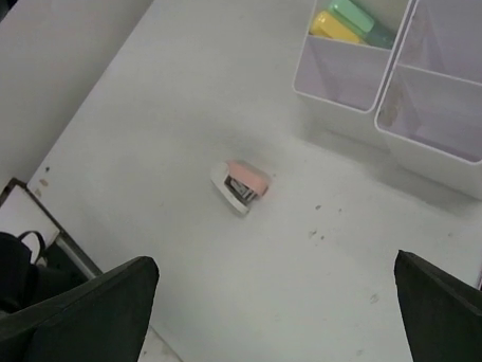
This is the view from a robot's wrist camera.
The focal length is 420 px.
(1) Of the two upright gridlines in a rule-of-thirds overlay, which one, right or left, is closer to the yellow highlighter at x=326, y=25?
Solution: right
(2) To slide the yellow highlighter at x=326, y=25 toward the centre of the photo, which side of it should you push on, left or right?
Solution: right
